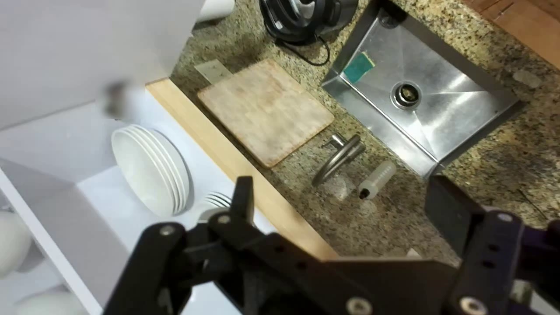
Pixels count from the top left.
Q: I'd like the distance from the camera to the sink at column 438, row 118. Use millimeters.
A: 1143 mm
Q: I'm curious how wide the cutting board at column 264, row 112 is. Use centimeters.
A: 37.6 cm
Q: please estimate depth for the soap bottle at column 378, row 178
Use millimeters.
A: 1088 mm
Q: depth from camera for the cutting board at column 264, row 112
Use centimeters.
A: 114.1 cm
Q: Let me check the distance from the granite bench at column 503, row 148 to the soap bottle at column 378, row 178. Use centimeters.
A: 36.1 cm
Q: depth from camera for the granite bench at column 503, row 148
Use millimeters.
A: 906 mm
